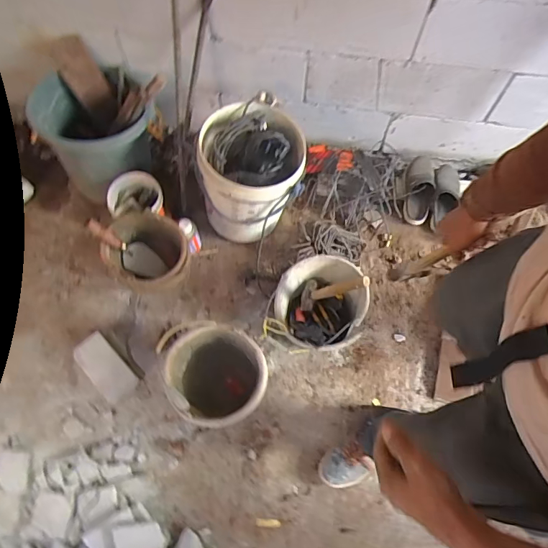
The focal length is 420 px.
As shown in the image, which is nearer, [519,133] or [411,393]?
[411,393]

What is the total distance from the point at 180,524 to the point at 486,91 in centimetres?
158.9

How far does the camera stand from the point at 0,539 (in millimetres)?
1141

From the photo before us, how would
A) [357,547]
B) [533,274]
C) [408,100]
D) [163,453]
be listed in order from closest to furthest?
[533,274] < [357,547] < [163,453] < [408,100]

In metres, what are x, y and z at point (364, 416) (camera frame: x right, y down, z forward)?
(0.260, 0.411, 1.200)

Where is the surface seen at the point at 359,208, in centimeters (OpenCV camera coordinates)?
(31.0, -23.5, 150.5)

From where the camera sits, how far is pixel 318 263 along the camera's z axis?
1277 mm

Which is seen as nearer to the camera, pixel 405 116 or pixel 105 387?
pixel 105 387

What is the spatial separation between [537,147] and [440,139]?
46.60 inches

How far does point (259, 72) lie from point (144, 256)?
27.51 inches

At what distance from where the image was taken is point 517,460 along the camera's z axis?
45.1 centimetres

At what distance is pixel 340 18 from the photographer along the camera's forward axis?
113.3 centimetres

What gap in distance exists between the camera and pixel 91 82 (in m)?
1.384

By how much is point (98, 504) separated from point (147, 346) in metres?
0.459

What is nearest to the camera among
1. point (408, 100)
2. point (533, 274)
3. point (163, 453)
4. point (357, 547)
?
point (533, 274)

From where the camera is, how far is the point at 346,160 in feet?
4.991

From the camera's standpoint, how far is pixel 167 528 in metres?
1.158

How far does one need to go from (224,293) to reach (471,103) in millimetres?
1023

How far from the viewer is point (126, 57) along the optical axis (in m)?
1.321

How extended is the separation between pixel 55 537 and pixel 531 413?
126.6cm

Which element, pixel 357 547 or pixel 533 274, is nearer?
pixel 533 274

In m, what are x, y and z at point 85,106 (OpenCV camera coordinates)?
(-0.648, -0.578, 1.435)

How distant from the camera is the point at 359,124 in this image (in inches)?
59.01
